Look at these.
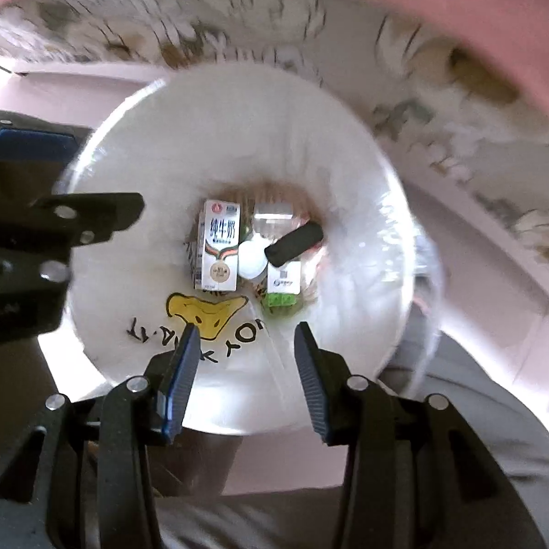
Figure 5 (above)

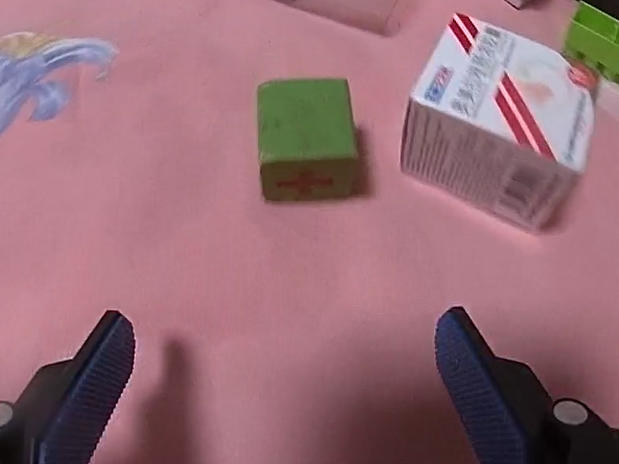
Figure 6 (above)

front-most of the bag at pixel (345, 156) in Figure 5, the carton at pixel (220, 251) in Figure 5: the bag
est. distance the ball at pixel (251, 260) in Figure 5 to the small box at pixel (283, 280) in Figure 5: 5.1 centimeters
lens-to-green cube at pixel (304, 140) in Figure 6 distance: 14.3 centimeters
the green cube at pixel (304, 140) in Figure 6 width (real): 3.0 centimeters
